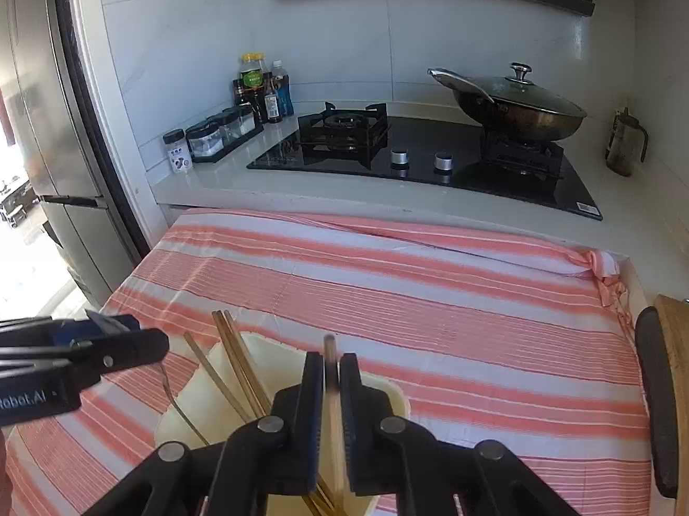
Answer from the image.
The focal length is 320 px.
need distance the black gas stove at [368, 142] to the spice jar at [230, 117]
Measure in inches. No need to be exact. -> Close to 16 inches.
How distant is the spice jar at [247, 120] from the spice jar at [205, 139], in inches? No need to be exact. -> My estimate is 7 inches.
